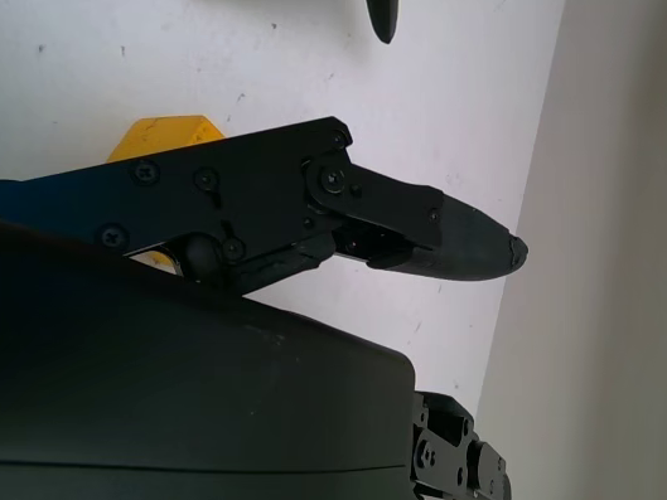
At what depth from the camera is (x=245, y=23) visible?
0.265m

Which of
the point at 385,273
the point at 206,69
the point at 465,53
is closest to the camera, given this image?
the point at 206,69

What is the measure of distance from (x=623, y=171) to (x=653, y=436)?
341 mm

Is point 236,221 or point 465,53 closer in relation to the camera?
point 236,221

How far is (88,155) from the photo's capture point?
210 millimetres

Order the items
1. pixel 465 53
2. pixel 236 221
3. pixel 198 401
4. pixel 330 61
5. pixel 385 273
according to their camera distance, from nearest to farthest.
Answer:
pixel 198 401, pixel 236 221, pixel 330 61, pixel 385 273, pixel 465 53

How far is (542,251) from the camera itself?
665mm

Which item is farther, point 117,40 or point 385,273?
point 385,273

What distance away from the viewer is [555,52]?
738mm

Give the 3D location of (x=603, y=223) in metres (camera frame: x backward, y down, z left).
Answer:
(-0.641, -0.036, -0.365)

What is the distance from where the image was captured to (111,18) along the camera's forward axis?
0.210 meters

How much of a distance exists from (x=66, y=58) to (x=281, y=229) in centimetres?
16.1

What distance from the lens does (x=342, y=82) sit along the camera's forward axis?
33.8 cm

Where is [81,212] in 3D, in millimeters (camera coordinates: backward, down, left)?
(-73, -5, 36)

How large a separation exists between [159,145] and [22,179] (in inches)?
1.97

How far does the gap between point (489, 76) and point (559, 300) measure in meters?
0.306

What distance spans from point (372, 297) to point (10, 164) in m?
0.268

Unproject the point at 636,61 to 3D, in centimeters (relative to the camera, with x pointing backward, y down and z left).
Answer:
(-68.1, -27.8, -44.4)

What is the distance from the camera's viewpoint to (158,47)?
228 mm

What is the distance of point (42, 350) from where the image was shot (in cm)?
5.2

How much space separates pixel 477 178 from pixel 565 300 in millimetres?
222

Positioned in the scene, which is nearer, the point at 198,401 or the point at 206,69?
the point at 198,401

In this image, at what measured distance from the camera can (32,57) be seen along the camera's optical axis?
18.9 centimetres
